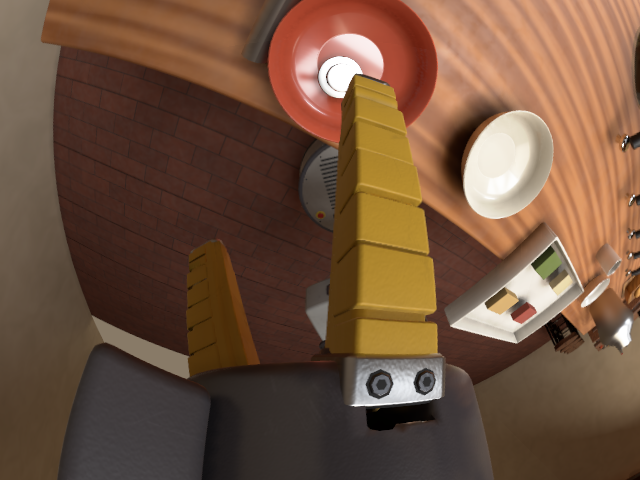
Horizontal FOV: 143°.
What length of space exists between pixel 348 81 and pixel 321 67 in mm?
38

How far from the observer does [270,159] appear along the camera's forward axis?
1.341 meters

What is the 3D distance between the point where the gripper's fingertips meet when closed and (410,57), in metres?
0.261

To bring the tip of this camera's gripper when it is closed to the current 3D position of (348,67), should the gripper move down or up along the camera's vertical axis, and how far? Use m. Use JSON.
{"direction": "up", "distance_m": 0.188}

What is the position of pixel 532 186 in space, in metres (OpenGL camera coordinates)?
(0.376, 0.095, -0.337)

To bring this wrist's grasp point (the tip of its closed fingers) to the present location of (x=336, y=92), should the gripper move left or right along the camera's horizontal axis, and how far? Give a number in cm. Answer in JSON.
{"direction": "right", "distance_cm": 2.1}

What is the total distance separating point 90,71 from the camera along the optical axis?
2.721 ft

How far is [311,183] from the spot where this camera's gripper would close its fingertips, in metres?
1.066

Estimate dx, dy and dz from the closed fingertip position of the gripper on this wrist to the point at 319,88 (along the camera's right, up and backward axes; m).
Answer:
(0.000, 0.179, -0.142)

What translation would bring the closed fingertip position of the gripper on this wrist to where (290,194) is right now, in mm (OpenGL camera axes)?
(-175, 259, -1353)

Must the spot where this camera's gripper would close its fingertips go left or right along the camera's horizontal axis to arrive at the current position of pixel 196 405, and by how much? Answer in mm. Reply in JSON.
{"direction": "left", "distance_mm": 19}

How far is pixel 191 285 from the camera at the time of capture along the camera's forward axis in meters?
0.116

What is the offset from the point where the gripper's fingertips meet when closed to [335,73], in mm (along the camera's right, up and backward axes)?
(18, 181, -111)

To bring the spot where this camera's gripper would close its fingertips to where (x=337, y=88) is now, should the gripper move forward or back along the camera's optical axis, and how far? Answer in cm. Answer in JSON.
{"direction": "forward", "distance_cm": 12.3}

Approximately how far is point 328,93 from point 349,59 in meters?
0.052

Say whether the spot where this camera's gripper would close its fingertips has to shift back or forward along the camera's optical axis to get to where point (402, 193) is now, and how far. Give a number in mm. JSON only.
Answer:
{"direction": "back", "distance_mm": 85}

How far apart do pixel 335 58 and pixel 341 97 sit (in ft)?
0.169

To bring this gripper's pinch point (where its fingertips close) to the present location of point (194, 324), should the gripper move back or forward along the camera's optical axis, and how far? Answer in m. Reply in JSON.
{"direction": "back", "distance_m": 0.045}

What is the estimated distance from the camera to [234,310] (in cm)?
10.0

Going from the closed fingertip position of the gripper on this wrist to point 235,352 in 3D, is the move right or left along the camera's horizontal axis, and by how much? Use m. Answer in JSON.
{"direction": "left", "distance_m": 0.031}
